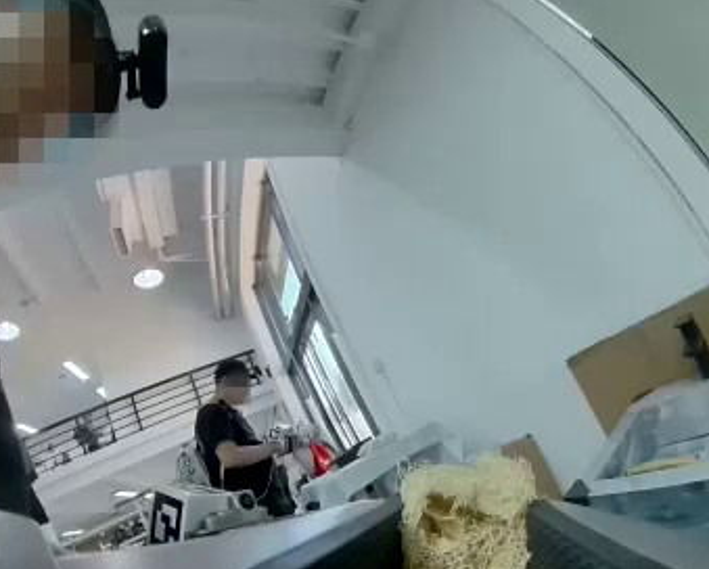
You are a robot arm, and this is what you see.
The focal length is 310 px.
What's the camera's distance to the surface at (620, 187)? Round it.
0.7 m
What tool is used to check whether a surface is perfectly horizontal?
A spirit level
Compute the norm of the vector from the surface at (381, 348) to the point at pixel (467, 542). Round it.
2.1 m
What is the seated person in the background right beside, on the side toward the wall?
A window
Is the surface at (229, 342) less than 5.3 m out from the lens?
no
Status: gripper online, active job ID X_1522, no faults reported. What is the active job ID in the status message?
X_1522
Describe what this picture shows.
A tilted view of a bright white room shows a clump of pale yellow, stringy material at the bottom, a person in a black shirt sitting near a window, and part of a blurred-out head at the top left.
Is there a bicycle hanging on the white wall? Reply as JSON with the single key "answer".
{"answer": "no"}
